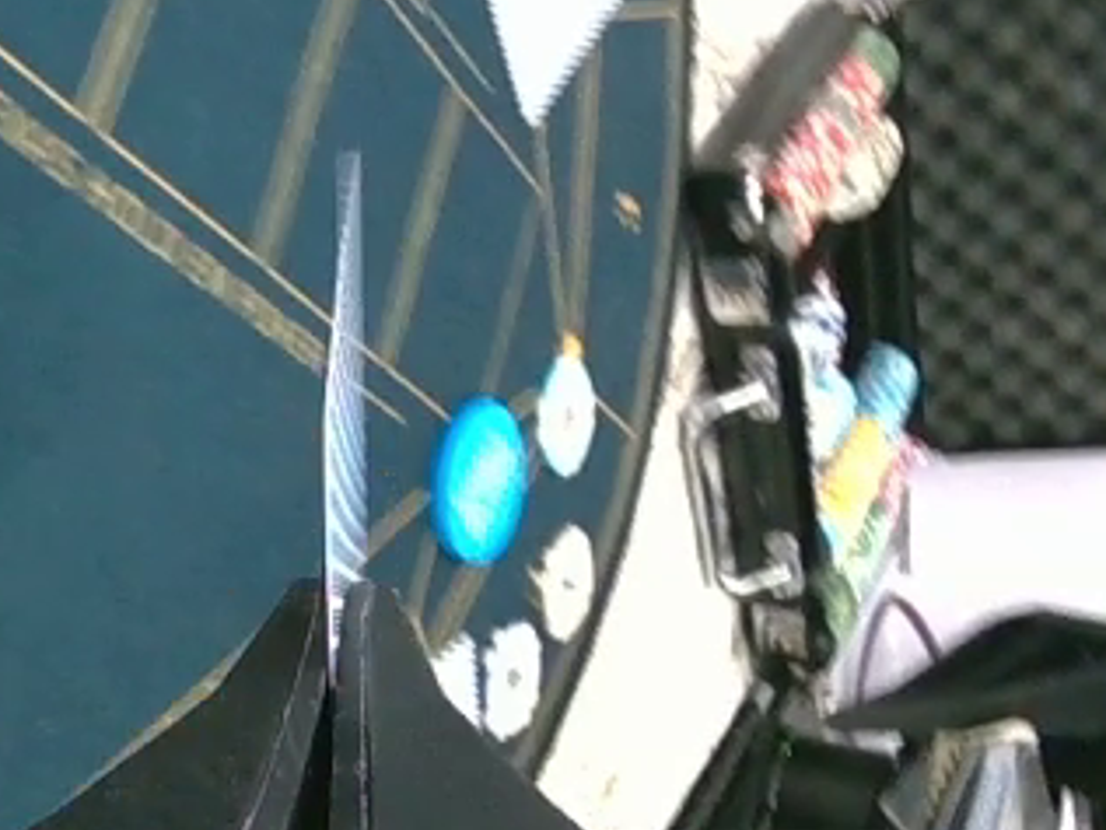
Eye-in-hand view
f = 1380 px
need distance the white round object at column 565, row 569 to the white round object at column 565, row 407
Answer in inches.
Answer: 2 inches.
